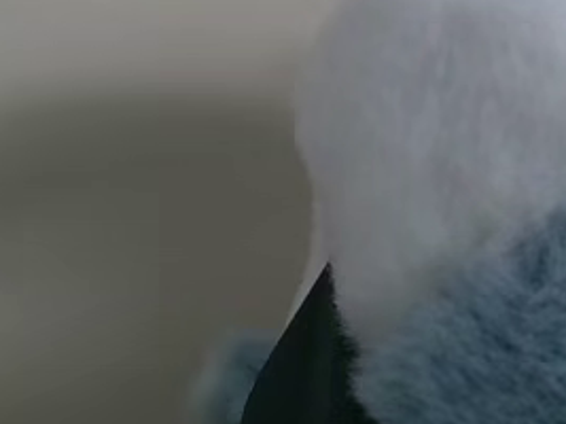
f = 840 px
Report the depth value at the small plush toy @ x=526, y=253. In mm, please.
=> 62 millimetres
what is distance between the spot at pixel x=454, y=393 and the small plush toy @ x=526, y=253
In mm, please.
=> 12 millimetres
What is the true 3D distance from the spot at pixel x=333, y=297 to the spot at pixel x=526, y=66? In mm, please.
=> 26 millimetres
